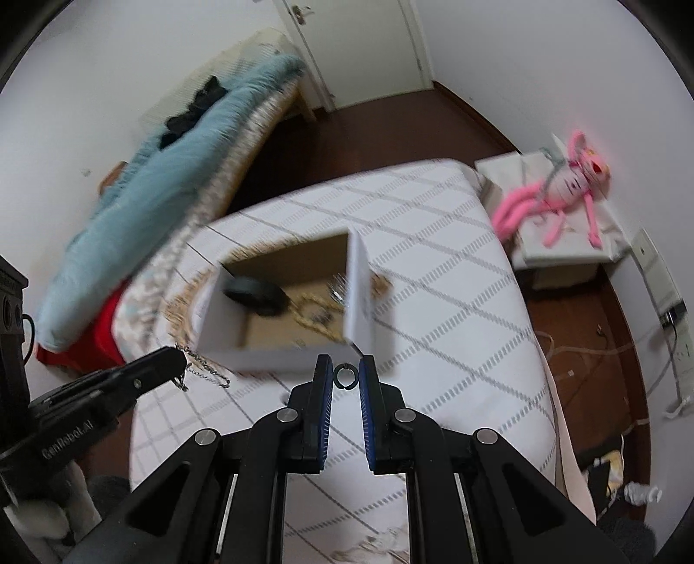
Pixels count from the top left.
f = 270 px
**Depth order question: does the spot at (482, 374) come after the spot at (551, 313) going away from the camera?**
No

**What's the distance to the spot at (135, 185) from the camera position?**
Looking through the camera, the spot at (135, 185) is about 490 mm away.

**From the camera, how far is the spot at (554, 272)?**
Measured from the camera, the spot at (554, 272) is 517 mm away.

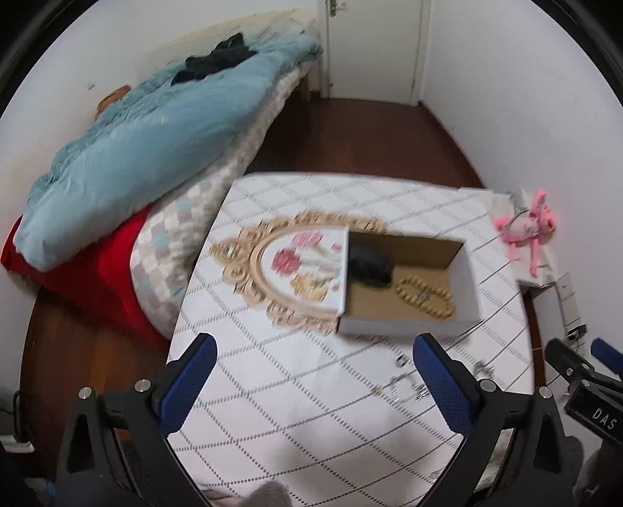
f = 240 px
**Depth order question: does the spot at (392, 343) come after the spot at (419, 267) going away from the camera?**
No

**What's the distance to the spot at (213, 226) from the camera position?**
Looking through the camera, the spot at (213, 226) is about 413 mm away.

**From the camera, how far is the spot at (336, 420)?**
Measured from the camera, the spot at (336, 420) is 240 mm away.

